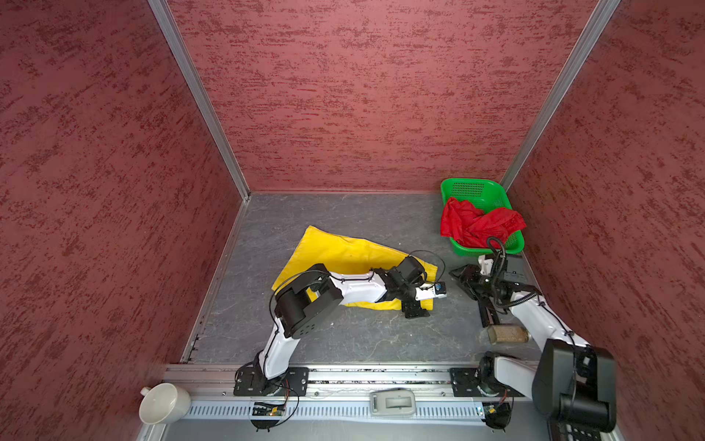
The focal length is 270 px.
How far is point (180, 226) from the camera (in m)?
0.822
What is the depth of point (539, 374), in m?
0.465
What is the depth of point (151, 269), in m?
0.714
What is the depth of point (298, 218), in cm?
114.4
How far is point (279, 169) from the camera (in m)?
1.171
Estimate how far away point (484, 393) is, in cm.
72.7
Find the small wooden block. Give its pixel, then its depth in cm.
(497, 333), 80.0 cm
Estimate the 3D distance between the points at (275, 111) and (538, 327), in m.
0.994
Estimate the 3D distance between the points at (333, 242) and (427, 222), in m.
0.412
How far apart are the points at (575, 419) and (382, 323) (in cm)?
52.4
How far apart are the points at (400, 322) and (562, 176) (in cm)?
73.6
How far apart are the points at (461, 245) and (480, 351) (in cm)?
33.8
